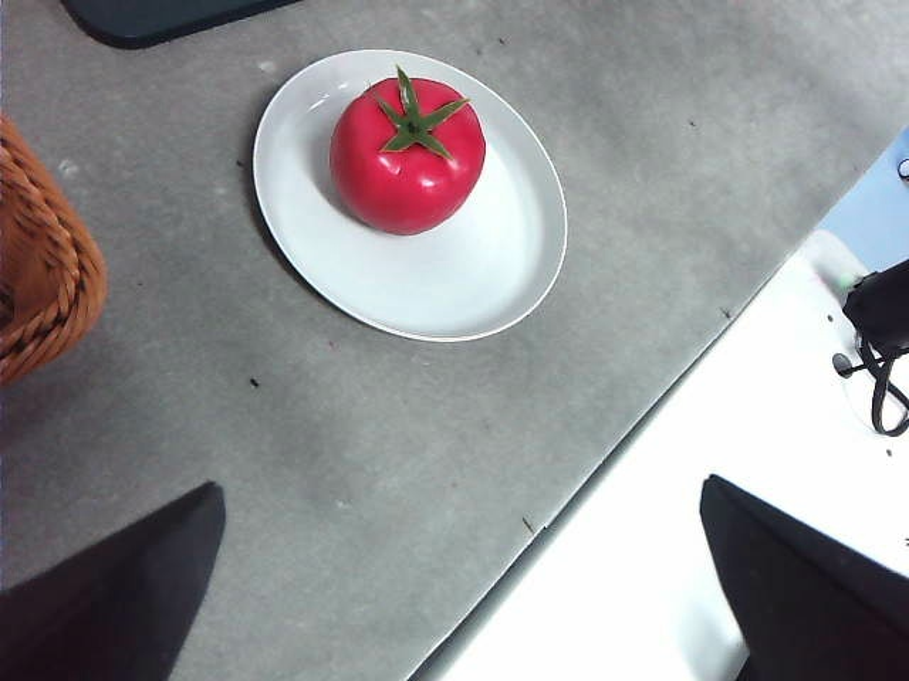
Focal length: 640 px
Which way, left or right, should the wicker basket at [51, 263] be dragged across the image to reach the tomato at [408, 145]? right
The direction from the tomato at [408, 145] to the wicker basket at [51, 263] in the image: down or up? down
